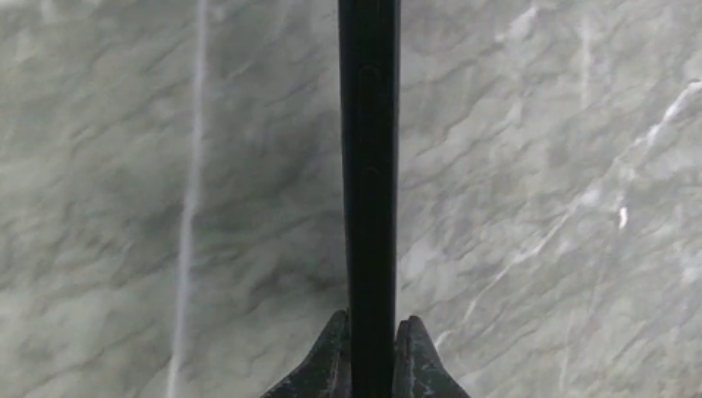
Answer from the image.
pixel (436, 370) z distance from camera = 10 centimetres
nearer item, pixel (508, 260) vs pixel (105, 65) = Pixel (105, 65)
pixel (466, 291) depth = 20 centimetres
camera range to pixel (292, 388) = 10 centimetres
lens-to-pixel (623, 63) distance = 21 centimetres
